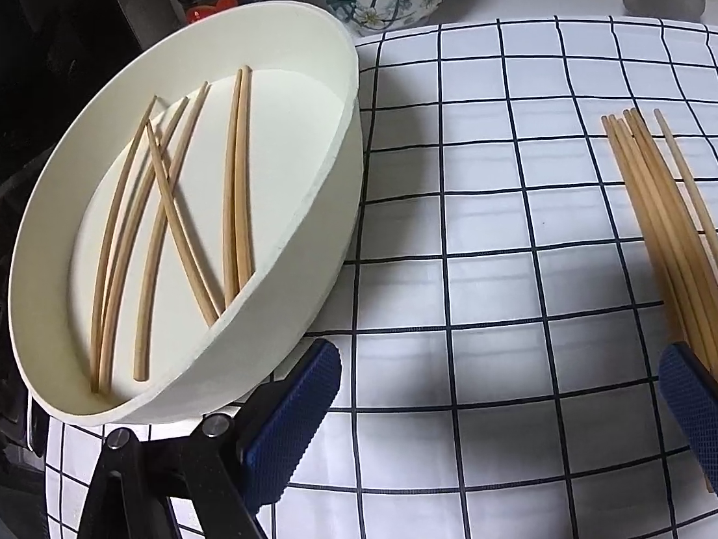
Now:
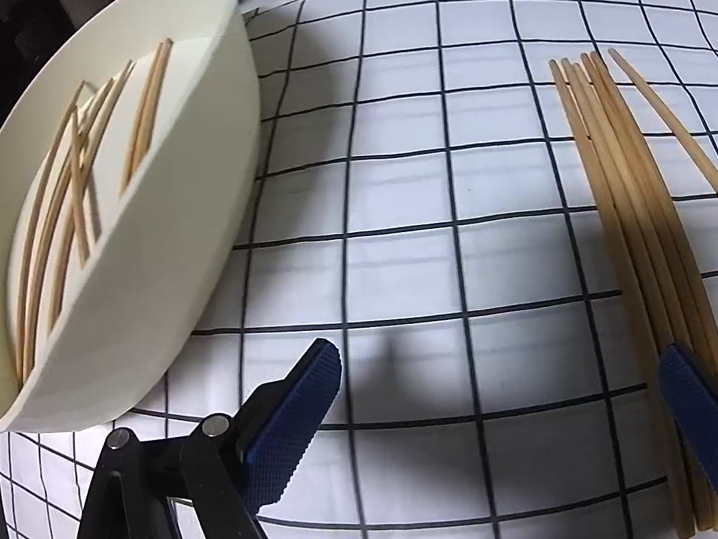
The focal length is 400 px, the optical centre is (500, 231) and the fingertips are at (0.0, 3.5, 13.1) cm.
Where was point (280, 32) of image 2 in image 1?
[361, 72]
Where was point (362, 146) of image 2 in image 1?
[451, 183]
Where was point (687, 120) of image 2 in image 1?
[708, 167]
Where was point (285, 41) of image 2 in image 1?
[368, 82]
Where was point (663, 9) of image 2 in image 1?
[689, 67]
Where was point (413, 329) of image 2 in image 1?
[503, 330]
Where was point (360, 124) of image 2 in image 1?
[447, 164]
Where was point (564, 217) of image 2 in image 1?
[616, 246]
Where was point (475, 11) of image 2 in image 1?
[535, 67]
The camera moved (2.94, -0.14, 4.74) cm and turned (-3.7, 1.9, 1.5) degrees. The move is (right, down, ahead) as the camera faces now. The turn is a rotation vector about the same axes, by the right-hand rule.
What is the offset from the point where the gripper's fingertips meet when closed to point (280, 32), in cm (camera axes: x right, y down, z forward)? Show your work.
In image 1: (361, 72)
Lens distortion: too large to triangulate
Depth by eye ≈ 21.3 cm
Right of the camera ≈ -14.7 cm
Down from the camera ≈ -13.3 cm
From the fingertips = (right, down, depth) − fingertips = (-14.7, -13.3, 21.3) − (0.0, 3.5, 13.1) = (-14.7, -16.8, 8.2) cm
Would closing now pinch that exact spot? no
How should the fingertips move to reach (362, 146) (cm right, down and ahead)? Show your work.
In image 1: (451, 183)
Lens distortion: too large to triangulate
Depth by eye ≈ 18.2 cm
Right of the camera ≈ -6.7 cm
Down from the camera ≈ -4.1 cm
From the fingertips = (right, down, depth) − fingertips = (-6.7, -4.1, 18.2) − (0.0, 3.5, 13.1) = (-6.7, -7.6, 5.1) cm
Would closing now pinch that exact spot? no
